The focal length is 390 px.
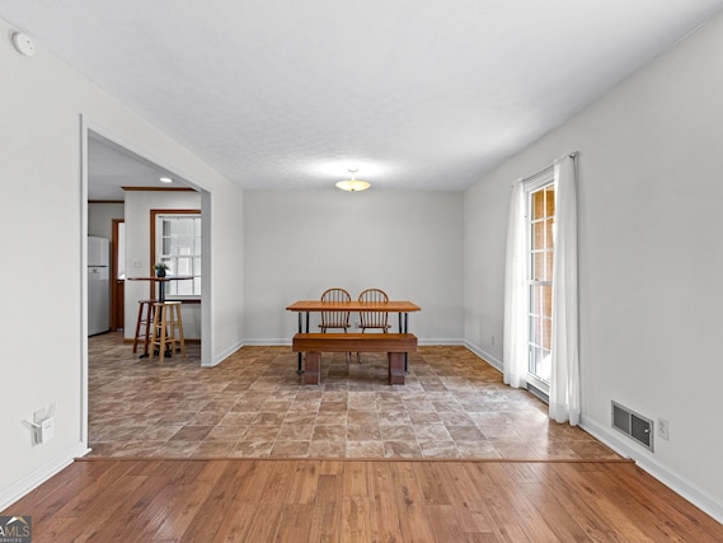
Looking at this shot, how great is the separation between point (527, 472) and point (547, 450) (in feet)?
1.25

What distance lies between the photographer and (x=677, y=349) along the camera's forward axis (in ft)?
7.07

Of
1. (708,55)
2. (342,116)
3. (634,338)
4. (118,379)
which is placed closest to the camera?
(708,55)

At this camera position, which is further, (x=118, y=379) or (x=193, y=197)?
(x=193, y=197)

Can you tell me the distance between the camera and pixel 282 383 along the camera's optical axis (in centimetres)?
415

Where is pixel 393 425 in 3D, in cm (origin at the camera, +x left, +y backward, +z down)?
(-25, -303, 120)

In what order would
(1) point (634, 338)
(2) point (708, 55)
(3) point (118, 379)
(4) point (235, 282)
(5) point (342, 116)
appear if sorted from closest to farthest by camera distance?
1. (2) point (708, 55)
2. (1) point (634, 338)
3. (5) point (342, 116)
4. (3) point (118, 379)
5. (4) point (235, 282)

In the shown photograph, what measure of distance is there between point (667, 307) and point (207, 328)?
4.58 meters

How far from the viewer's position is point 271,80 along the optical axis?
2.57 metres

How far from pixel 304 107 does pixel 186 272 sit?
451 centimetres

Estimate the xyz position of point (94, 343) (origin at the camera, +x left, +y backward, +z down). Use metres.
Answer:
(4.35, -6.26, 1.18)

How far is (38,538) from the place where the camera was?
1699 millimetres

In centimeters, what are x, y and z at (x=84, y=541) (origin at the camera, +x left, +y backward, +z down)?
(122, -169, 119)

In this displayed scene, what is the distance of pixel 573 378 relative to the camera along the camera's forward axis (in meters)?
3.03

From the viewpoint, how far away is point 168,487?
2142 mm

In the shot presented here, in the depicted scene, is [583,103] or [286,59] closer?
[286,59]

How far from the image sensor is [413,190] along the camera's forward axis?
20.2 feet

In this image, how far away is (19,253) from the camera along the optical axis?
2.02 m

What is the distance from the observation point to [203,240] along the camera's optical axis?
4890 millimetres

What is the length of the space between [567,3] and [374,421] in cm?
290

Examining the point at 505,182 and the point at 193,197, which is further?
the point at 193,197

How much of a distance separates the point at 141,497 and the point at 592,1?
333cm

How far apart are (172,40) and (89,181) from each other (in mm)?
4931
